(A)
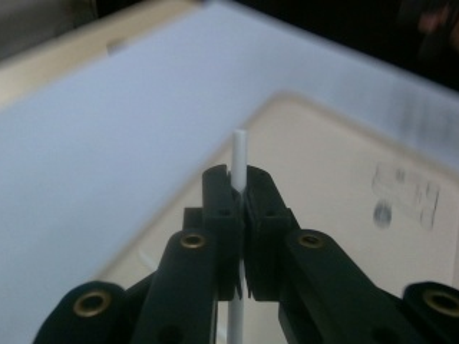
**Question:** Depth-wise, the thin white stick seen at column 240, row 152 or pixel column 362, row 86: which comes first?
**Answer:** the thin white stick seen at column 240, row 152

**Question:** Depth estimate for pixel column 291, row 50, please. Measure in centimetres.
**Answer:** 54.0 cm

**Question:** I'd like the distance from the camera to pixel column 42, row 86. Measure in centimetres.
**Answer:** 37.5 cm

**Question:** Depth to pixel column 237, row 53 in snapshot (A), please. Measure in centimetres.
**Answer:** 50.3 cm

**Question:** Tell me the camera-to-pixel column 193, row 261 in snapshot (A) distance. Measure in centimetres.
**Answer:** 6.4 cm

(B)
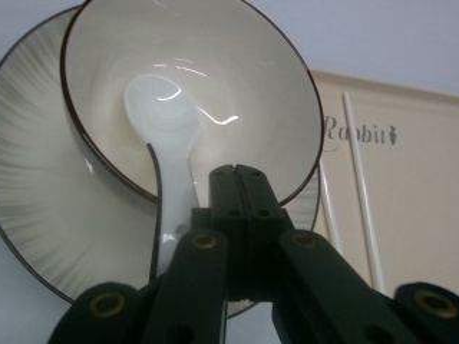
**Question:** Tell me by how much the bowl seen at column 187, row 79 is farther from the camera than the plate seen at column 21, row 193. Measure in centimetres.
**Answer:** 3.4 cm

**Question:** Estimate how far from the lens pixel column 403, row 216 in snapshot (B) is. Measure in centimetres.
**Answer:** 26.9 cm

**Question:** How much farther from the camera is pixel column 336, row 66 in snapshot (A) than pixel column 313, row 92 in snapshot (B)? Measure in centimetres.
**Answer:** 37.6 cm

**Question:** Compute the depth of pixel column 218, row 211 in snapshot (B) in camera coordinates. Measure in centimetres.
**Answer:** 8.3 cm

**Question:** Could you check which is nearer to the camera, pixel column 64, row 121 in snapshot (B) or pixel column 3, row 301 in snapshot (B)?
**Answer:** pixel column 3, row 301 in snapshot (B)

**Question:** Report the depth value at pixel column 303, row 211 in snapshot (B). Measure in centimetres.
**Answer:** 22.1 cm

